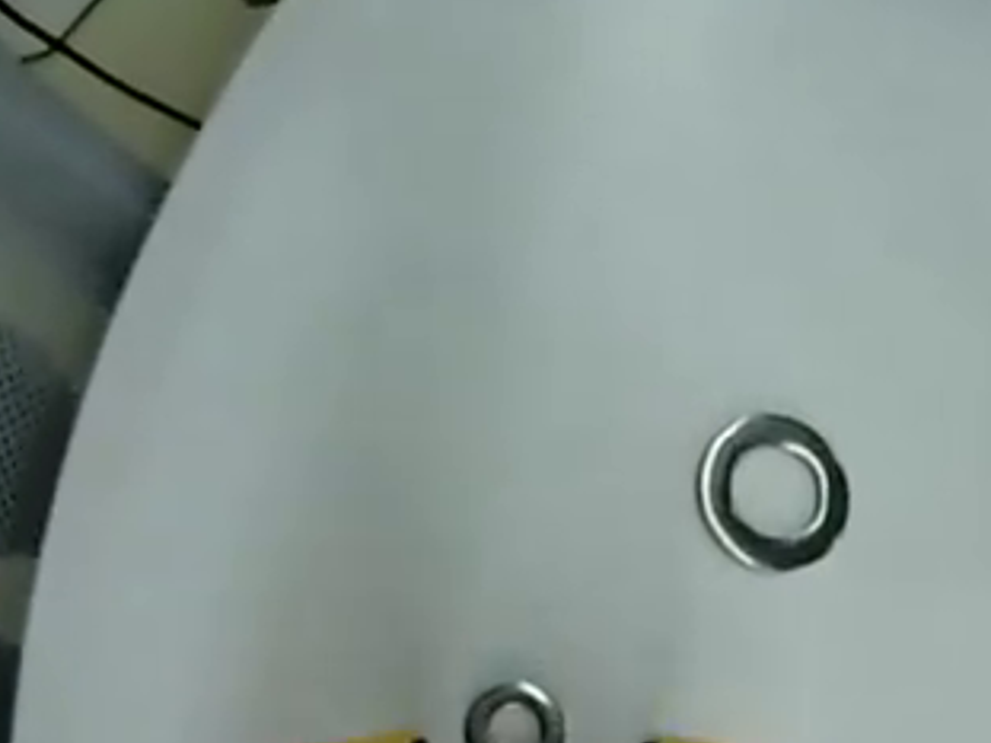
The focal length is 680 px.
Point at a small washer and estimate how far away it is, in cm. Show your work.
Position in the image: (520, 693)
Edge pixels: (466, 728), (562, 728)
Size in pixels = 562 - 466 = 96 px
True size ≈ 1.9 cm
Depth = focal length · true size / size in pixels = 680 · 1.9 / 96 = 13.5 cm
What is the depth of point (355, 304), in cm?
15.8
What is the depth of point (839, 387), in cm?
14.8
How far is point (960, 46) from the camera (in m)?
0.206
